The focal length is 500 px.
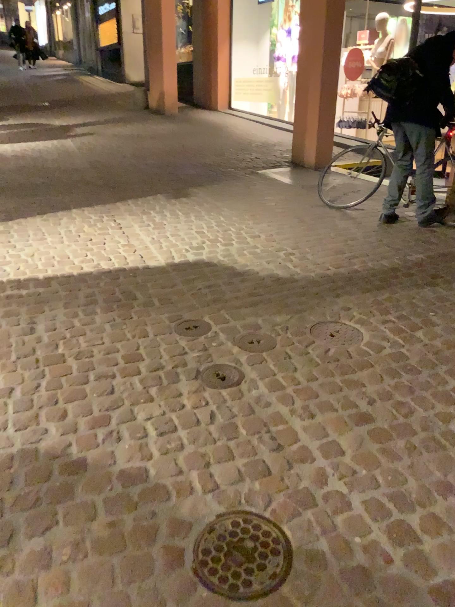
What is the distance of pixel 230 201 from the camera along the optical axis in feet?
15.5

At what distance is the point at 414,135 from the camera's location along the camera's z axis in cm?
392

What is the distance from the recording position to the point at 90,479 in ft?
5.52

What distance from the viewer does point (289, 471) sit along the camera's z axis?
1.75 meters

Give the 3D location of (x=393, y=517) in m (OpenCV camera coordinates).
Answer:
(0.53, 0.70, 1.60)

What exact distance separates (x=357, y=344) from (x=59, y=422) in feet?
4.79

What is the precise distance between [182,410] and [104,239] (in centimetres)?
212

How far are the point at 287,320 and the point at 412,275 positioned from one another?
1107mm

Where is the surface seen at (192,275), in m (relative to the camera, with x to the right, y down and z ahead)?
(-0.22, -0.14, 3.28)

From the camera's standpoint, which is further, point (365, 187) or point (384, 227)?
point (365, 187)

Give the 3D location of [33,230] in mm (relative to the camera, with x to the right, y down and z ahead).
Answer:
(-1518, -525, 3959)

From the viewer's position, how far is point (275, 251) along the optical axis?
3.69m

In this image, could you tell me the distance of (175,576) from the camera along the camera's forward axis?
1.39m

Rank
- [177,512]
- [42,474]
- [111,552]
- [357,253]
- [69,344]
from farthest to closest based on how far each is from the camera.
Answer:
[357,253] → [69,344] → [42,474] → [177,512] → [111,552]

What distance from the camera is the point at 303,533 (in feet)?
5.01

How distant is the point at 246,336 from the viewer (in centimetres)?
259

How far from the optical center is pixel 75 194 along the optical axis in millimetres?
4766

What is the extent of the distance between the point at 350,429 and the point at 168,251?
2.09 metres

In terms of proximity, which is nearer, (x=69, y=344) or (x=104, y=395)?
(x=104, y=395)

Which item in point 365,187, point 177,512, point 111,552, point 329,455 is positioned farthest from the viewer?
point 365,187

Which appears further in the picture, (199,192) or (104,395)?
(199,192)

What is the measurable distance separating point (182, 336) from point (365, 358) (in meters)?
0.91

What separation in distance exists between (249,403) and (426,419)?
71 cm
